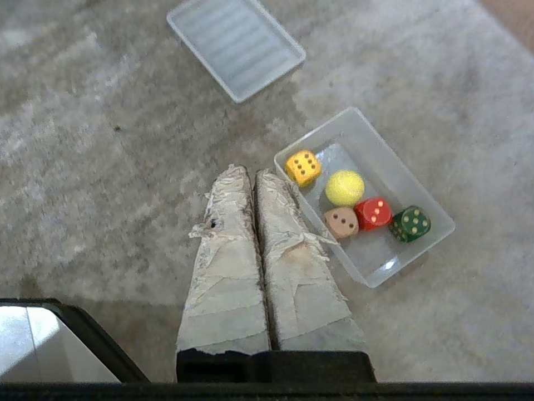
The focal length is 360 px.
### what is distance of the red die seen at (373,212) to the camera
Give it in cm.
The red die seen at (373,212) has a depth from the camera of 60.2 cm.

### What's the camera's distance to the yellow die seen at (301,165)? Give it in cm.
The camera sees the yellow die seen at (301,165) at a depth of 62.8 cm.

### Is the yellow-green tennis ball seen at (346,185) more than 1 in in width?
Yes.

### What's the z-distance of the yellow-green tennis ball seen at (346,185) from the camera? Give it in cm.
The z-distance from the camera to the yellow-green tennis ball seen at (346,185) is 61.0 cm.

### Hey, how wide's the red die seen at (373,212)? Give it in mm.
The red die seen at (373,212) is approximately 56 mm in width.

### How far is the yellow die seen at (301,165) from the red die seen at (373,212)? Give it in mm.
Taking depth into account, the yellow die seen at (301,165) and the red die seen at (373,212) are 144 mm apart.

